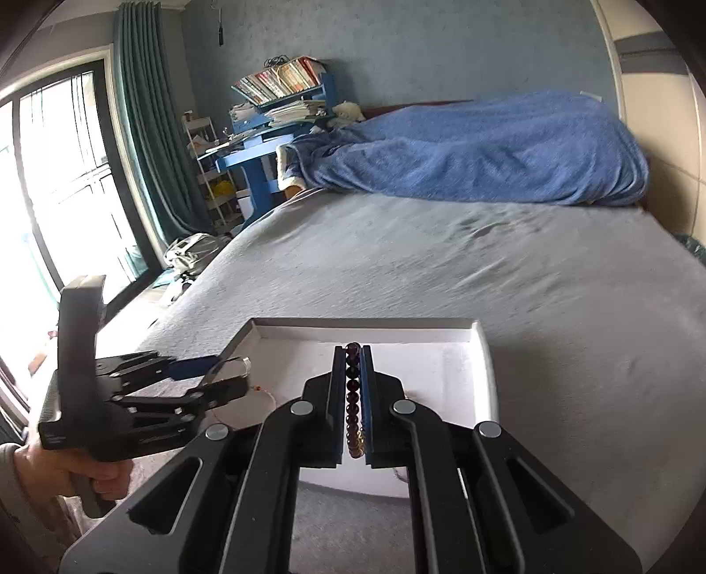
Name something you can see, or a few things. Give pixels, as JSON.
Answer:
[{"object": "dark beaded bracelet", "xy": [352, 397]}]

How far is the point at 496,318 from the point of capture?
12.51 inches

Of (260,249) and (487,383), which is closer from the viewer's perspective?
(487,383)

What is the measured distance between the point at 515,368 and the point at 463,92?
1.612 metres

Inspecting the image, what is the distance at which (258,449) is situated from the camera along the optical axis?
0.060 meters

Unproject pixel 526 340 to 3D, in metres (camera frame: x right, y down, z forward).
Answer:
(0.212, 0.061, 0.272)

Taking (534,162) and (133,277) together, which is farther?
(133,277)

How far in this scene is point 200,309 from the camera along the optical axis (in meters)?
0.462

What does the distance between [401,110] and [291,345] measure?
1.124 metres

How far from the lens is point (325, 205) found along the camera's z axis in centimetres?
88.5

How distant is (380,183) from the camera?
35.13 inches

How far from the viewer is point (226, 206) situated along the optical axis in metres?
2.021

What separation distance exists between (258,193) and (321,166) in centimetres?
106.5

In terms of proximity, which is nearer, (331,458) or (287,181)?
(331,458)

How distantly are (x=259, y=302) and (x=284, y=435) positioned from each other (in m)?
0.419

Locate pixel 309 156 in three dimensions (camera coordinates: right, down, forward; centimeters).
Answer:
(-16.0, -52.7, 97.4)

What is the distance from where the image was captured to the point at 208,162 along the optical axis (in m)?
1.810

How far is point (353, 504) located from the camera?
16.9 cm
